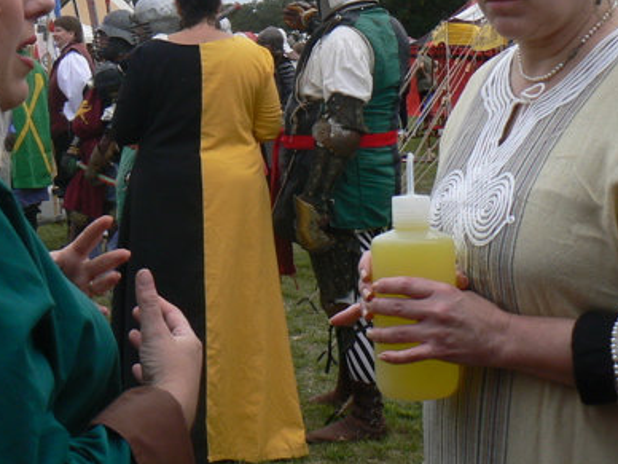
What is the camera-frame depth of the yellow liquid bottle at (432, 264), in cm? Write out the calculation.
Edges: (411, 193), (417, 401)
Real span across the view ≈ 21.7 cm
Span in pixels = √((417 − 411)² + (401 − 193)²) = 208 px
Focal length ≈ 1430 px
Distance = focal length × real span / span in pixels = 1430 × 21.7 / 208 = 149.2 cm
